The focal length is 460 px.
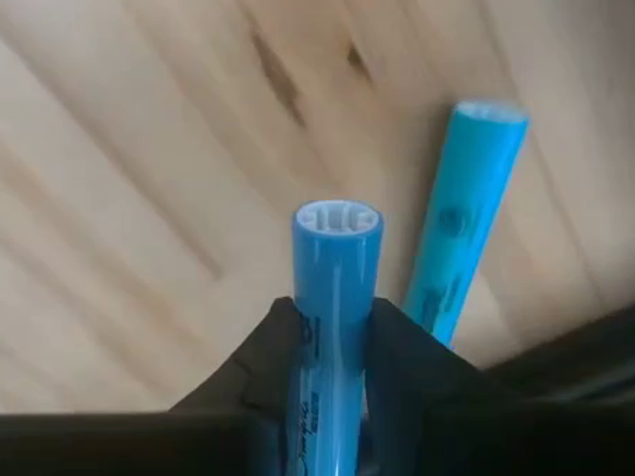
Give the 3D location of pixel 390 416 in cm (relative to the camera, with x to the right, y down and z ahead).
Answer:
(1.2, 3.0, 7.7)

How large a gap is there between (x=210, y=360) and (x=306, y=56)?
0.363ft

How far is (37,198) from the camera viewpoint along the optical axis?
0.412ft

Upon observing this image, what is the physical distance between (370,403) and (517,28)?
95 millimetres

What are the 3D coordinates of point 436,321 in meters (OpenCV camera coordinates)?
(0.036, 0.026, 0.141)

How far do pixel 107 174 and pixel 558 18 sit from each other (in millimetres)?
123

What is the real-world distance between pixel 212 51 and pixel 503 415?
3.92 inches

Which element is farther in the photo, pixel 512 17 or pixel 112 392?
pixel 112 392

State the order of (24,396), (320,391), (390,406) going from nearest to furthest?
(390,406), (320,391), (24,396)

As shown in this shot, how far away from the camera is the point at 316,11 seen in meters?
0.11

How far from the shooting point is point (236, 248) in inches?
5.52

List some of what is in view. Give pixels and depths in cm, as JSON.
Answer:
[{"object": "lighter blue marker", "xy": [463, 227], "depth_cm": 12.4}]

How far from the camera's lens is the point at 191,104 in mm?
116

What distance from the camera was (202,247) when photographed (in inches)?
5.47

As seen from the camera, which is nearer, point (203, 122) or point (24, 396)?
point (203, 122)

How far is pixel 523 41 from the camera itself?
0.379ft

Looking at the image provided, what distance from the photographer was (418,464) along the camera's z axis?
0.221ft

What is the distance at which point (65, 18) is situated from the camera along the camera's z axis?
10.3 centimetres
